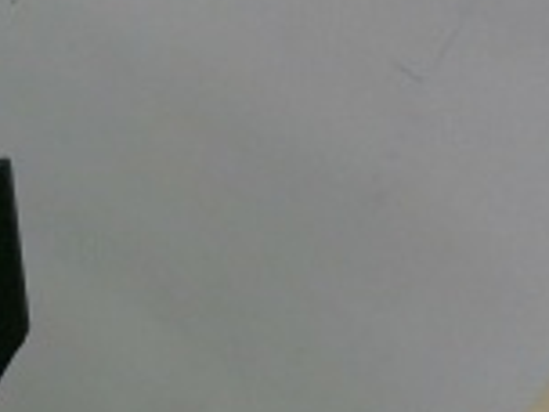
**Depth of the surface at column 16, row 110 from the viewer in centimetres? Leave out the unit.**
36

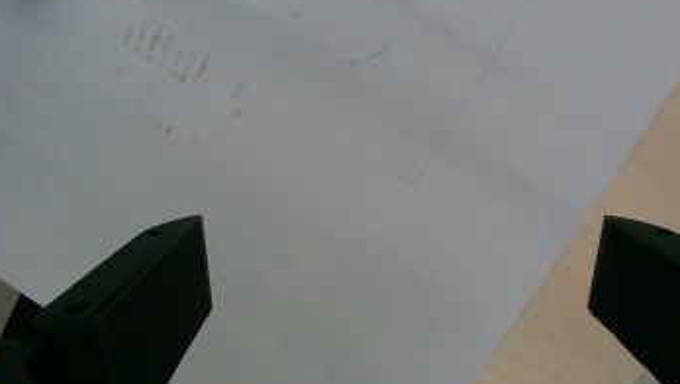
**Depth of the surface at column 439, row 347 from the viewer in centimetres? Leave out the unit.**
35

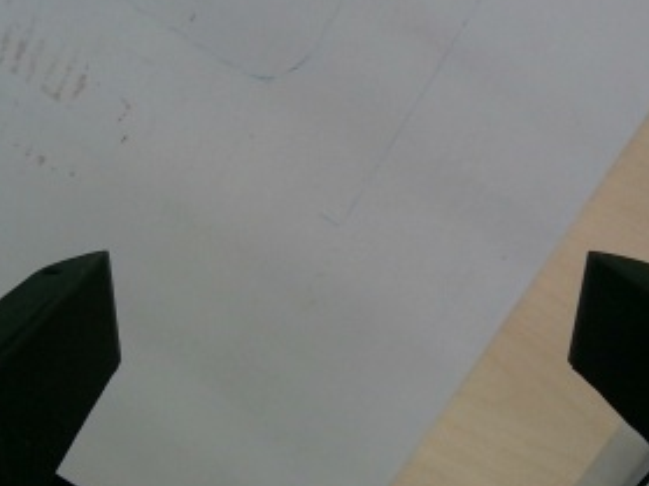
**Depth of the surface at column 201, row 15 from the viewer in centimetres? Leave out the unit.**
33

